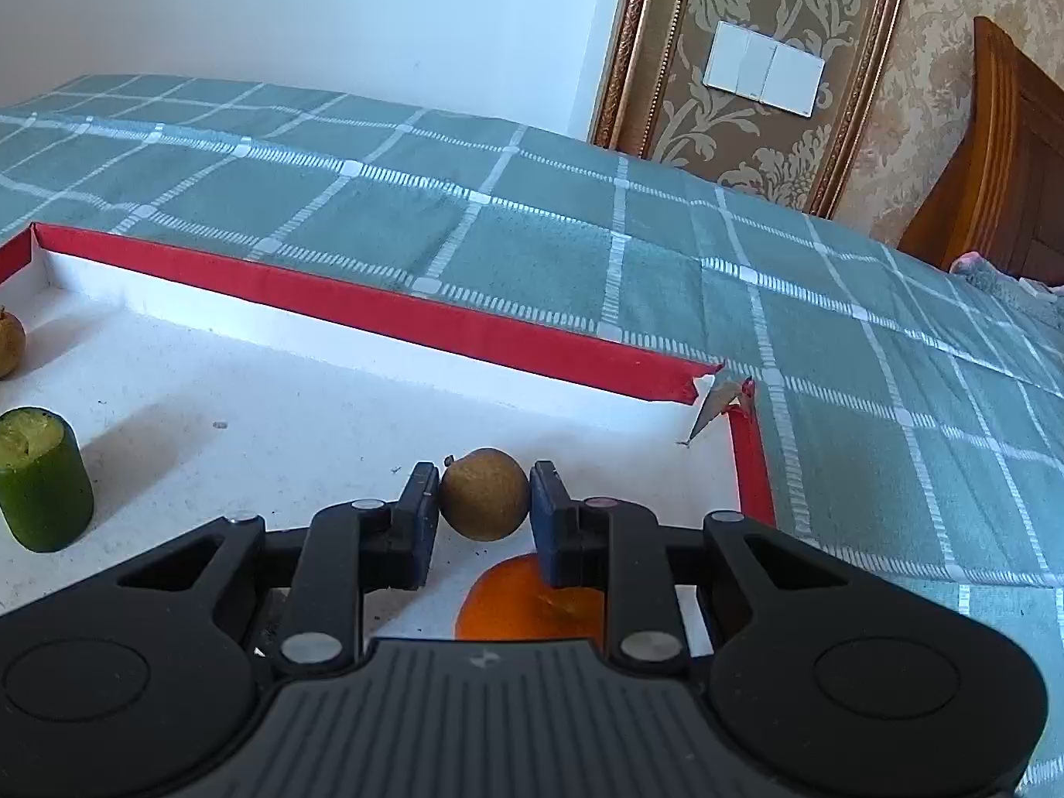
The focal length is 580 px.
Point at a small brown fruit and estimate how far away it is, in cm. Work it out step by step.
Location: (486, 499)
Opposite edges: (483, 448), (483, 541)
Span in pixels = 541 - 448 = 93 px
True span: about 2.1 cm
Depth = focal length * true span / span in pixels = 580 * 2.1 / 93 = 13.1 cm
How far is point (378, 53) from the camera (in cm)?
69.0
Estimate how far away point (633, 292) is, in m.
0.303
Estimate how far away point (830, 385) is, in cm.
26.7
